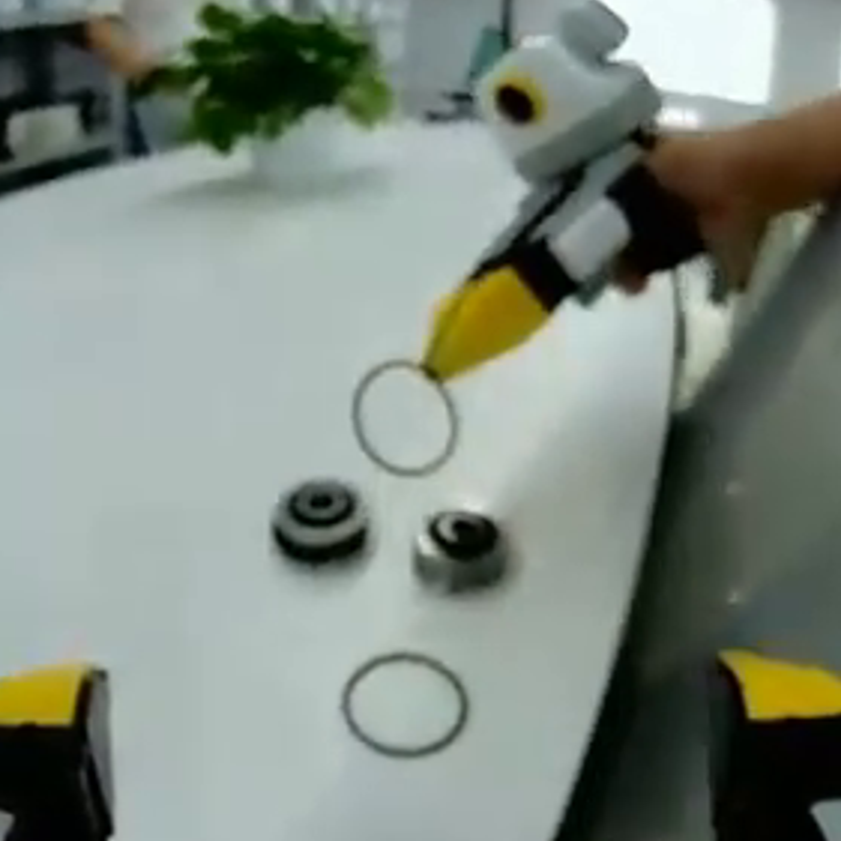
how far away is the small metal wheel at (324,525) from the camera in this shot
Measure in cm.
26.5
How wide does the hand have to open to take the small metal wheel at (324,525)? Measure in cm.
4.1
